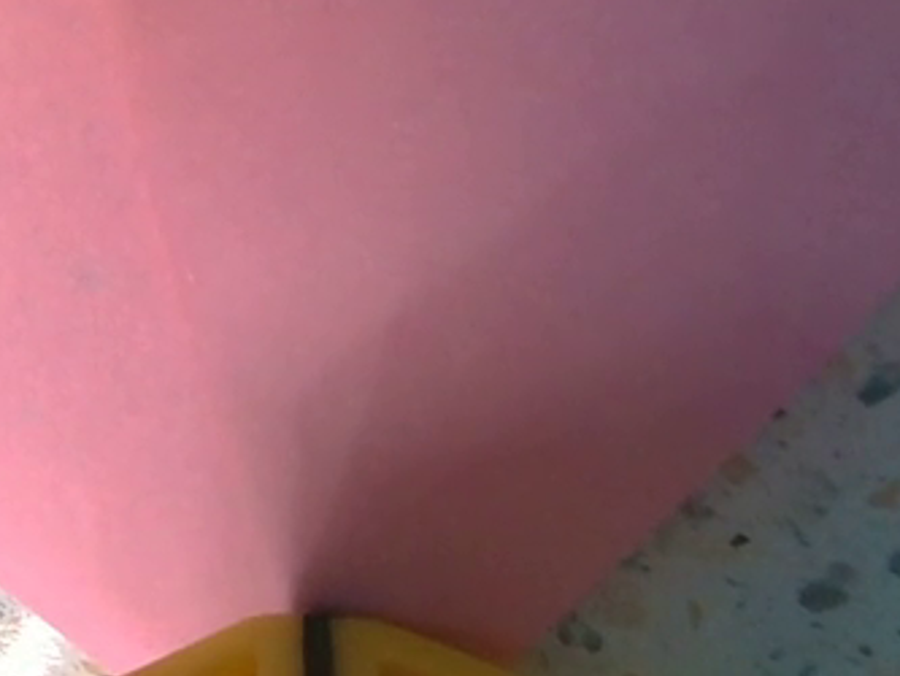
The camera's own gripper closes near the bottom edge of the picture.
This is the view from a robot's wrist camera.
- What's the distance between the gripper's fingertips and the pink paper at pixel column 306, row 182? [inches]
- 1.7 in.
